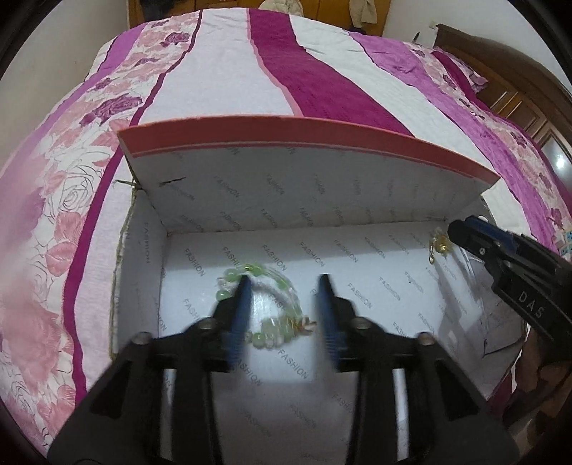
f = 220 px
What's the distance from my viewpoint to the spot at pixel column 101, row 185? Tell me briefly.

The spot at pixel column 101, row 185 lies at roughly 0.146 meters from the camera.

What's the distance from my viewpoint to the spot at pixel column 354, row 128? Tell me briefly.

The spot at pixel column 354, row 128 lies at roughly 0.089 meters from the camera.

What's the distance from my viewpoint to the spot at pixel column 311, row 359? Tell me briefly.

The spot at pixel column 311, row 359 lies at roughly 0.108 meters from the camera.

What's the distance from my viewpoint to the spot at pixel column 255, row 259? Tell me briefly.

The spot at pixel column 255, row 259 lies at roughly 0.138 meters from the camera.

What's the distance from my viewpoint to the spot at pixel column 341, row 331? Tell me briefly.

The spot at pixel column 341, row 331 lies at roughly 0.071 meters from the camera.

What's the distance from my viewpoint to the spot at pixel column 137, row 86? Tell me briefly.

The spot at pixel column 137, row 86 lies at roughly 0.276 meters from the camera.

